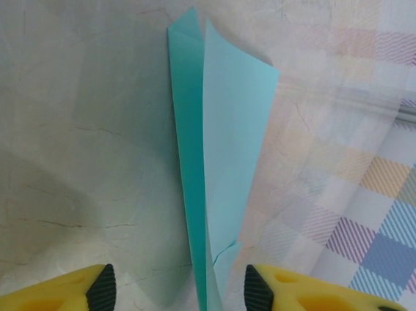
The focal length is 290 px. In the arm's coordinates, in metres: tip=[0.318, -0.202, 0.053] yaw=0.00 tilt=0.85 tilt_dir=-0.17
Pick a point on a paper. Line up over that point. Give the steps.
Paper: at (233, 133)
Spot straight below the gripper: (112, 228)
Offset right in the picture ≈ 0.074 m
Offset up in the picture ≈ 0.016 m
Picture right, in the arm's axes = (cos(yaw), sin(yaw)) = (cos(0.00), sin(0.00)) = (1.000, 0.000)
Picture up, in the arm's axes = (-sin(yaw), cos(yaw)) = (0.000, 1.000)
Move = offset right × picture right + offset up × picture up = 0.074 × (1.000, 0.000) + 0.016 × (0.000, 1.000) = (0.074, 0.016) m
New position = tip + move = (0.318, -0.202) + (0.074, 0.016) = (0.392, -0.186) m
Length of the move = √(0.074² + 0.016²) = 0.076 m
Already lined up (within 0.02 m)? 0.076 ≥ 0.02, so no
